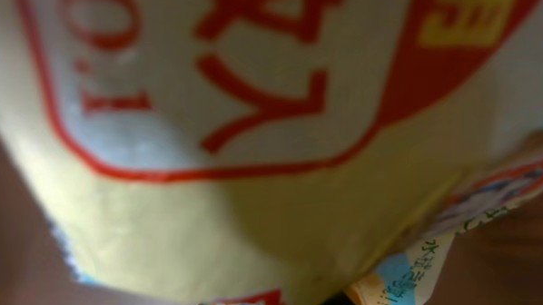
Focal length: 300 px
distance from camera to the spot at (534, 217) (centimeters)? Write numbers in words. thirty centimetres
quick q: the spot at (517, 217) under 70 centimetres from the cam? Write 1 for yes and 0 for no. 1
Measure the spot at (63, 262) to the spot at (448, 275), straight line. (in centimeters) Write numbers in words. thirty-nine centimetres
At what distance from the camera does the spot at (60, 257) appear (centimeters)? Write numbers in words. twenty-nine centimetres
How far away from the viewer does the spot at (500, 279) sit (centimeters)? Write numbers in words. twenty-nine centimetres
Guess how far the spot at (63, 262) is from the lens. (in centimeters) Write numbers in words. twenty-nine centimetres
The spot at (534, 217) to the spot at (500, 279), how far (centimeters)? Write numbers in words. seven centimetres
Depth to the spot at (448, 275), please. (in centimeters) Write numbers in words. twenty-nine centimetres
